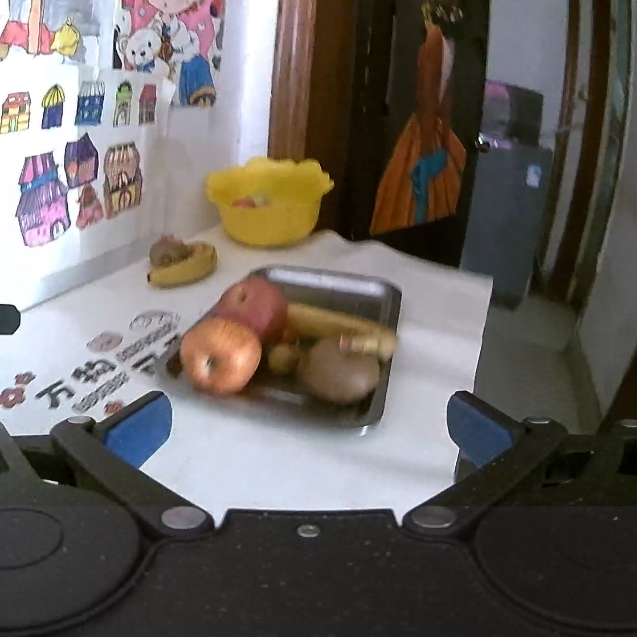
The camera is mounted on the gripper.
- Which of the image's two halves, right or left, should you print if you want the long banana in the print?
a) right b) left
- b
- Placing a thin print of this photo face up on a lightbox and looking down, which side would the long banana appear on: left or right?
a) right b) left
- b
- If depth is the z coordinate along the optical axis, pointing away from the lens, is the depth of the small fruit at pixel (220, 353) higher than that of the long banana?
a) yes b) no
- b
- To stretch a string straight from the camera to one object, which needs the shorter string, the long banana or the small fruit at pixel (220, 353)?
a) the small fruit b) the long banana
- a
